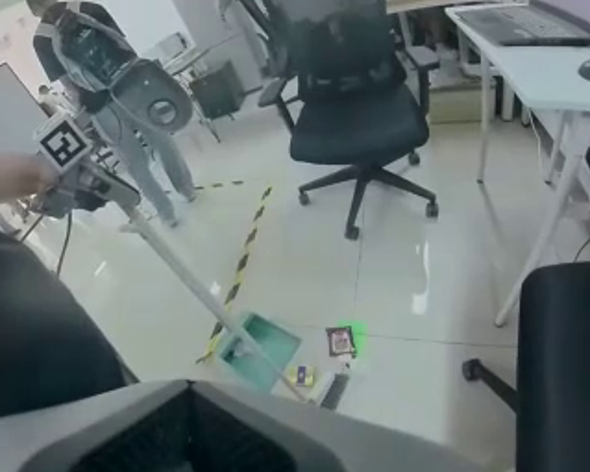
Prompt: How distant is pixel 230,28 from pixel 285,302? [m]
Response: 2.89 m

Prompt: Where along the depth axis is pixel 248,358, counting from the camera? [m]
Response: 1.02 m

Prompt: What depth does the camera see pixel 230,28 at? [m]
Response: 2.57 m

